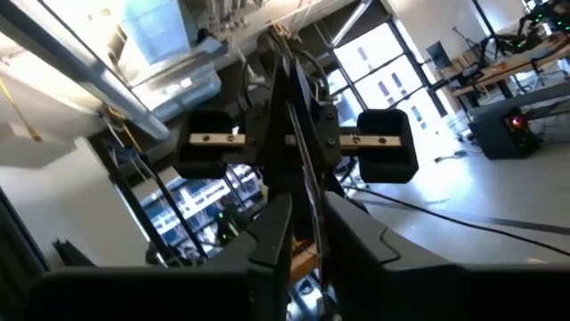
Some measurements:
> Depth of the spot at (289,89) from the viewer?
Roughly 16.1 centimeters.
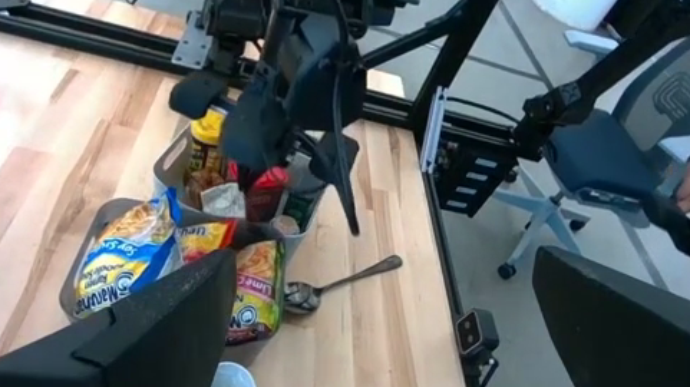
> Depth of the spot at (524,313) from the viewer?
Roughly 180.8 centimeters.
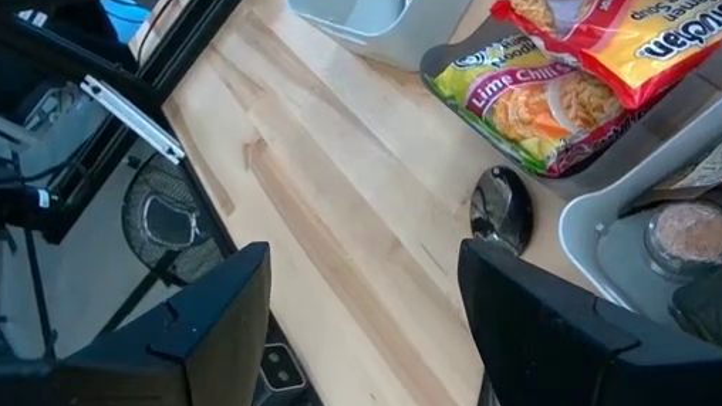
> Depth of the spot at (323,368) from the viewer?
Roughly 39.9 centimeters.
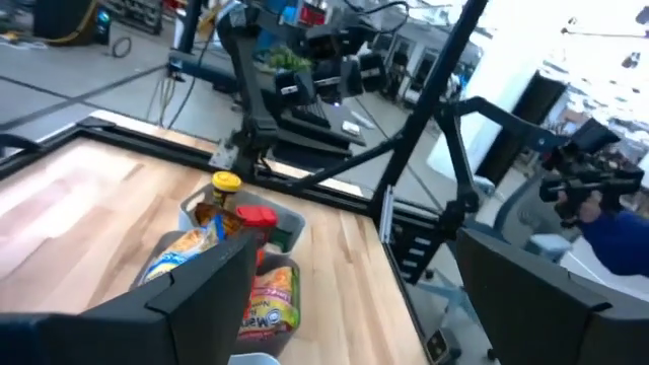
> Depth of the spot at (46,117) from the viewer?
Roughly 231.5 centimeters.
